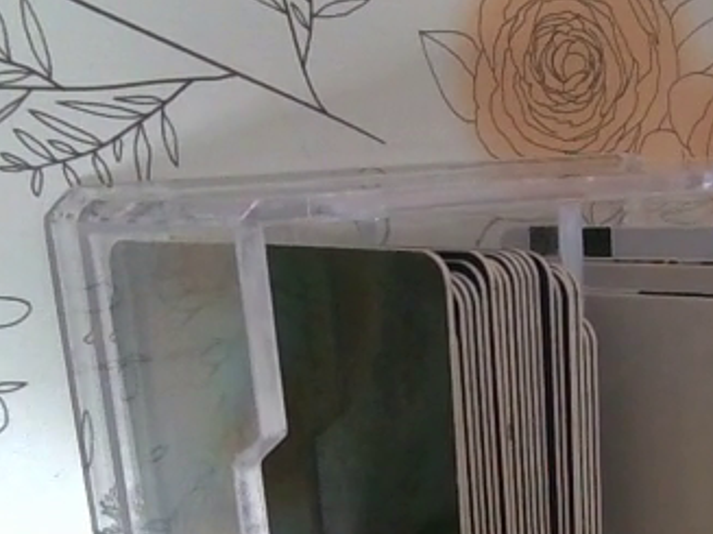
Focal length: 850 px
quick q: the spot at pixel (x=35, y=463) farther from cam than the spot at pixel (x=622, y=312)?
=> Yes
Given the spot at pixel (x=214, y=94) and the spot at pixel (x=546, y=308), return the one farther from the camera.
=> The spot at pixel (x=214, y=94)
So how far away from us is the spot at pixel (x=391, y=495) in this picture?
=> 8.4 cm
